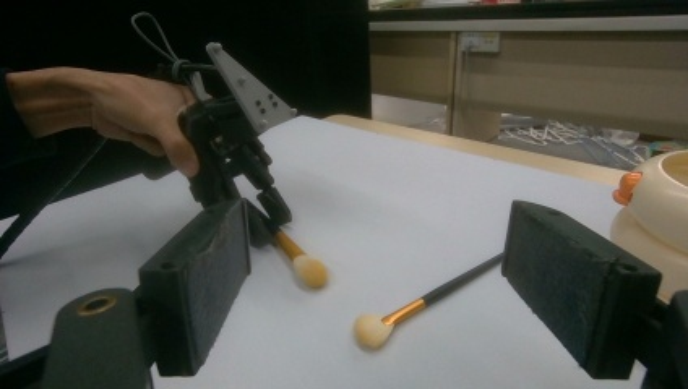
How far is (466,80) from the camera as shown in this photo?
170.7cm

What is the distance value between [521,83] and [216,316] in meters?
1.77

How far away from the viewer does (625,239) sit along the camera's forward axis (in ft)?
0.73

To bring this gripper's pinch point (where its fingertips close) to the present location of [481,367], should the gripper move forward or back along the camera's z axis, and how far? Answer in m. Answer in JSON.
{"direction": "forward", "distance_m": 0.105}

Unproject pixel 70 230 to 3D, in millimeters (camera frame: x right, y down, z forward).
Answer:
(-309, 41, 396)

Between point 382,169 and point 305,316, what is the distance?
0.833 ft

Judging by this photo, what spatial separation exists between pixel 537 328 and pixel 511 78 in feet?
5.24

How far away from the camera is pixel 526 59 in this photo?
1499 mm

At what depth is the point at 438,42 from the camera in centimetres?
170.2

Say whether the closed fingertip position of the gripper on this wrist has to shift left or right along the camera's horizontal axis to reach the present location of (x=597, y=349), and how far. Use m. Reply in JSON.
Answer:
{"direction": "right", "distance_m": 0.042}

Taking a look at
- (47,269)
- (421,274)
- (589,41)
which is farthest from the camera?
(589,41)

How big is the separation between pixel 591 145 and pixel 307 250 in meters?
2.31

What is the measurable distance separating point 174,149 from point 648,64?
5.395ft

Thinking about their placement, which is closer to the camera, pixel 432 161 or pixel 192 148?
pixel 192 148

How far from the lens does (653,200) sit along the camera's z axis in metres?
0.20

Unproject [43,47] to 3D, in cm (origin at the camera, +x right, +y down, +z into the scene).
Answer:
(-71.5, -35.0, 83.4)

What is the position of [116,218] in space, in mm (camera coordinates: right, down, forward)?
(-268, 28, 412)

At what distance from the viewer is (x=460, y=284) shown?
275 mm

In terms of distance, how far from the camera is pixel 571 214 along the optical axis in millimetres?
343

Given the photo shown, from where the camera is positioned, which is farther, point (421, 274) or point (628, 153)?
point (628, 153)

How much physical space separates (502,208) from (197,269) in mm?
354

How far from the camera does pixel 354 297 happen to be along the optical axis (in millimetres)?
277

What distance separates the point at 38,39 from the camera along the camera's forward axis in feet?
2.71

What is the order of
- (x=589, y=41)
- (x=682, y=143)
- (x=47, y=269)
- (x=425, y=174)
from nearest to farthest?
(x=47, y=269), (x=425, y=174), (x=589, y=41), (x=682, y=143)

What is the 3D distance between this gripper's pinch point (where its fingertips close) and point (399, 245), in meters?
0.22

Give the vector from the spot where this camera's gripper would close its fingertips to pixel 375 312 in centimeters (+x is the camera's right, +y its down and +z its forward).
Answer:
(1.5, 8.1, 15.0)

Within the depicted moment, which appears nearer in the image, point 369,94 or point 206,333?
point 206,333
